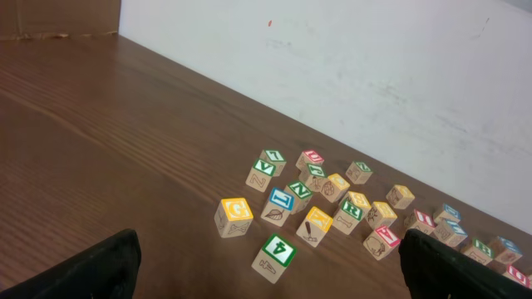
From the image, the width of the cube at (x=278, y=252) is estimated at 3.0 cm.
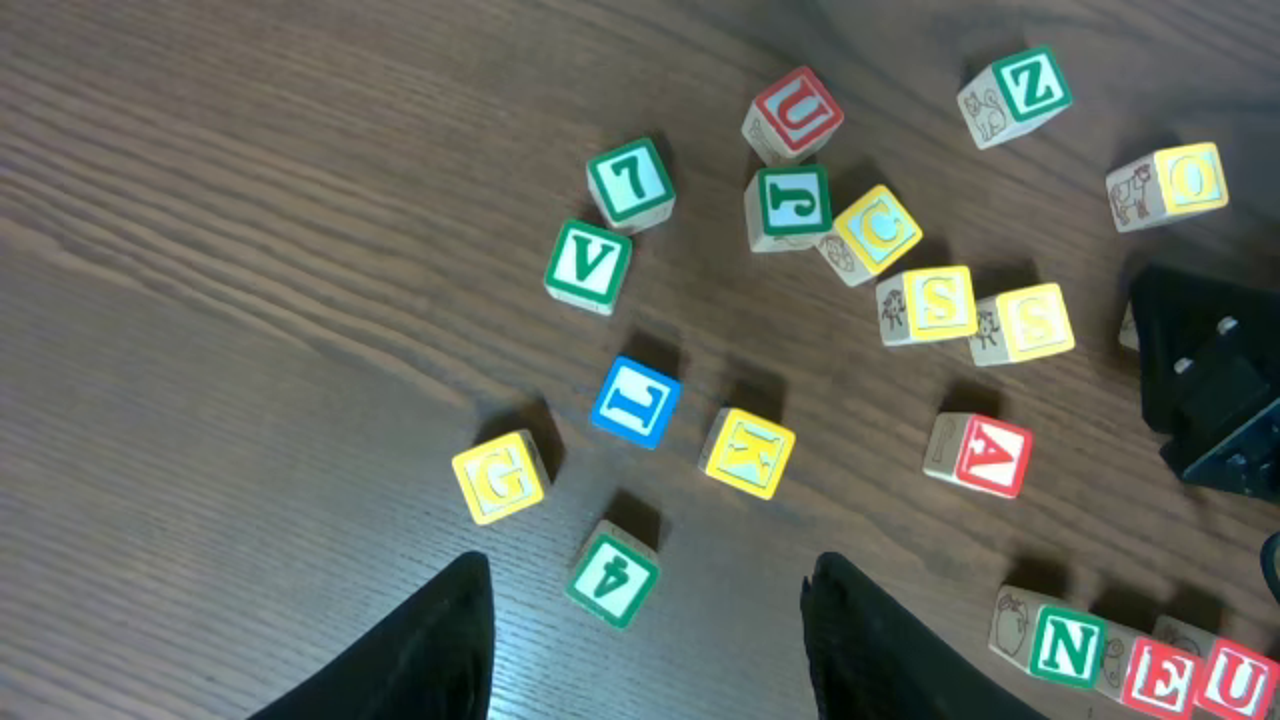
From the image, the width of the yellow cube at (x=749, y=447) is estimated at 3.4 cm.
